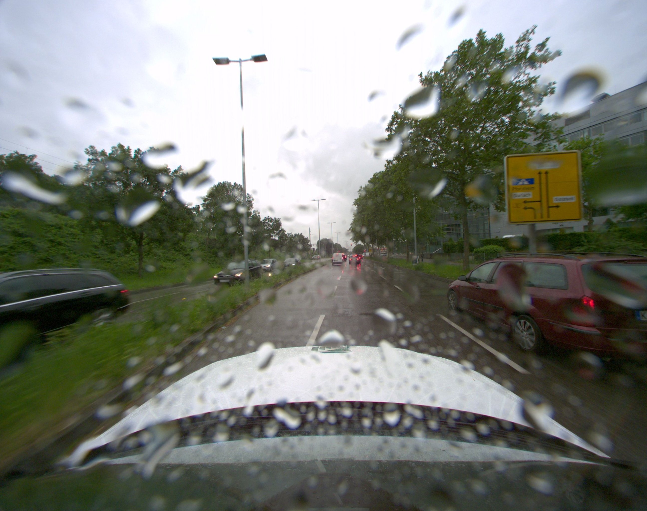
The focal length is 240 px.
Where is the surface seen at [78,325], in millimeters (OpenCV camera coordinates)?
(-3796, 1078, 3678)

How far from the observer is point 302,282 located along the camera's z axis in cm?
1435

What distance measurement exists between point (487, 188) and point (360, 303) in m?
9.42

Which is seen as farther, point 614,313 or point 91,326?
point 91,326

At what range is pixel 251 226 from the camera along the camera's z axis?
31524 millimetres

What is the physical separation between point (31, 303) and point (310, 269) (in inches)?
763

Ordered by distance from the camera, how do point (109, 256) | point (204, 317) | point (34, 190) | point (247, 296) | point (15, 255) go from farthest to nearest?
1. point (34, 190)
2. point (109, 256)
3. point (15, 255)
4. point (247, 296)
5. point (204, 317)

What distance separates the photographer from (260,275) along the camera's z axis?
43.9 ft

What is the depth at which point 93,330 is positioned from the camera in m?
3.81

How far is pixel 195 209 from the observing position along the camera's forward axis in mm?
20871

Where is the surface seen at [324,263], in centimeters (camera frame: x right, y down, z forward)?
(-52, 148, 3864)

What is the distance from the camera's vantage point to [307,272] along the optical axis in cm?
2133

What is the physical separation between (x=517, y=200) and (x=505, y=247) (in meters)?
22.6

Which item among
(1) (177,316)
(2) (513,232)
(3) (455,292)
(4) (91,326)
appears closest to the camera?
(4) (91,326)

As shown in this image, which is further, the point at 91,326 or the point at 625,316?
the point at 91,326

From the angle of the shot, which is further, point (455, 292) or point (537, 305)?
point (455, 292)

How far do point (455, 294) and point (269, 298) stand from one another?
20.3 ft

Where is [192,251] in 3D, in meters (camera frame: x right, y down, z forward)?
(-19.58, -0.44, 35.02)

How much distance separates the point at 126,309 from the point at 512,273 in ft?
27.4

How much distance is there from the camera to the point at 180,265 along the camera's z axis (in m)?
28.0

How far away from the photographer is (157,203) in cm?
1860

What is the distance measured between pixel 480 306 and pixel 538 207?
23.6 feet

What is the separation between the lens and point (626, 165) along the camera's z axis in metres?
8.07
